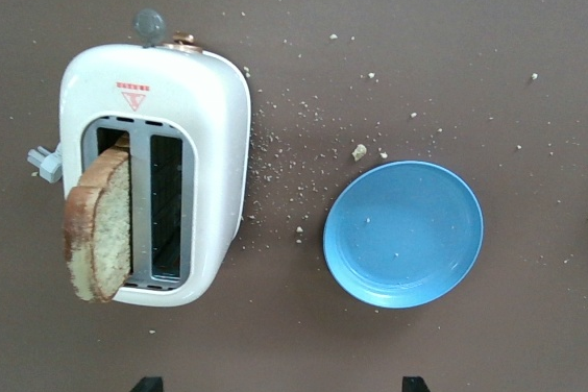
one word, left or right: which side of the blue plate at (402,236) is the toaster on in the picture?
Left

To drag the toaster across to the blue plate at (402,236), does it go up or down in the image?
Down

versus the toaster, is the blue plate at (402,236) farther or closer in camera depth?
Farther

